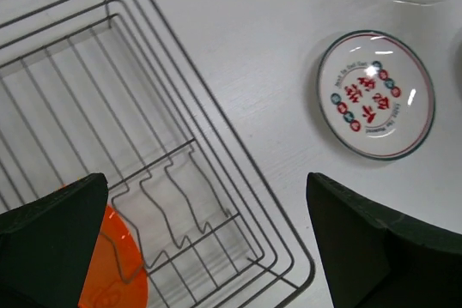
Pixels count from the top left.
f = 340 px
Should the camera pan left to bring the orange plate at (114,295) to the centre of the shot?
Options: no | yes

yes

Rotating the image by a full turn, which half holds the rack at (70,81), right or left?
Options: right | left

left

